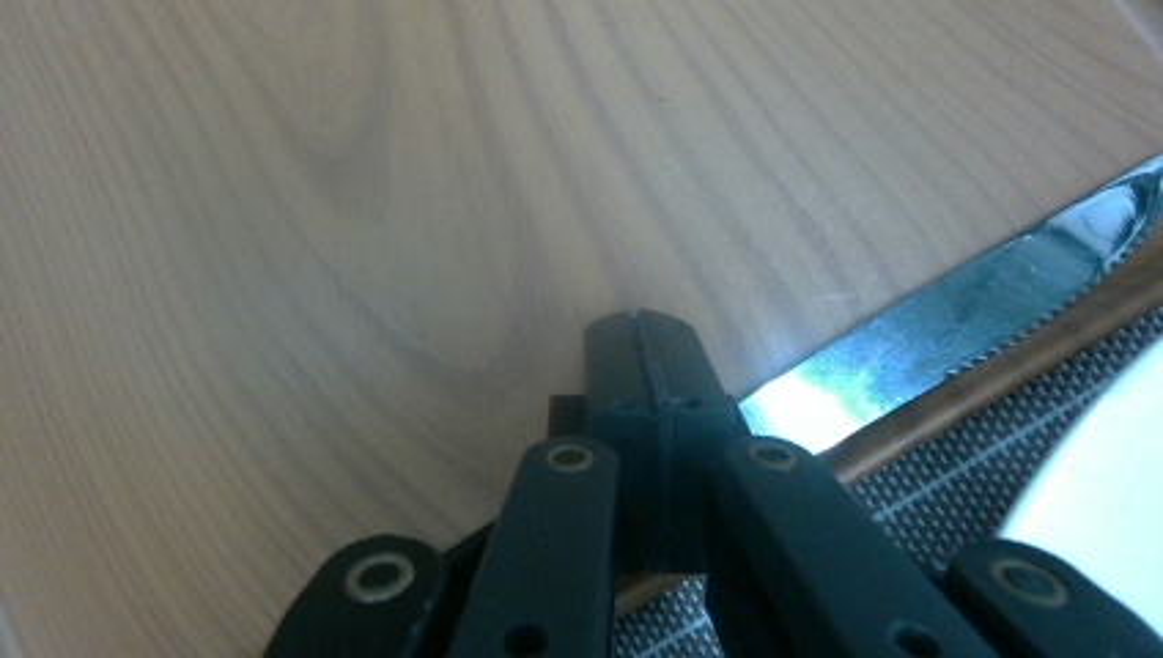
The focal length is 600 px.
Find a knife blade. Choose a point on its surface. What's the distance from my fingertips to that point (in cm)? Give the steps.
Where the fingertips would meet: pixel (627, 363), depth ≈ 11.2 cm
Knife blade: pixel (961, 294), depth ≈ 10.6 cm
Forward = object depth - fingertip depth = 10.6 - 11.2 = -0.6 cm
Right of the fingertips ≈ 5.9 cm
Down from the fingertips ≈ -1.3 cm
Distance = √(forward² + right² + down²) = √((-0.6)² + 5.9² + (-1.3)²) = 6.1 cm
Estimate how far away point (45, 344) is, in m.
0.13
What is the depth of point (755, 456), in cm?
7.0
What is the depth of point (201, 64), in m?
0.13
